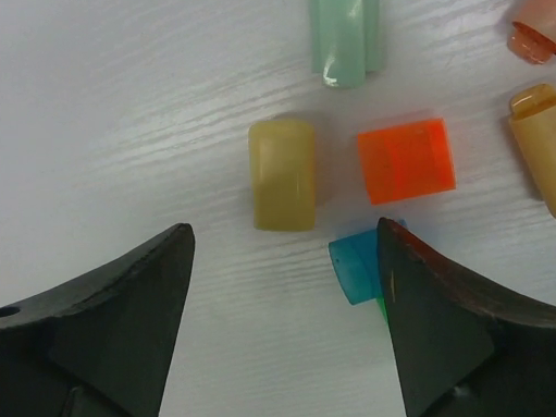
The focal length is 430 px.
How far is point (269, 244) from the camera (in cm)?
18.0
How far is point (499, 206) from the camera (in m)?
0.16
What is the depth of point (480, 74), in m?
0.15
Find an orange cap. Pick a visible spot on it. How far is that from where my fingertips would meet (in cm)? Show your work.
Where the fingertips would meet: at (284, 232), depth ≈ 14.9 cm
Orange cap: at (404, 159), depth ≈ 15.1 cm
Ahead = object depth - fingertip depth = 15.1 - 14.9 = 0.2 cm
Right of the fingertips ≈ 4.2 cm
Down from the fingertips ≈ -2.5 cm
Straight-line distance = √(ahead² + right² + down²) = √(0.2² + 4.2² + (-2.5)²) = 4.9 cm
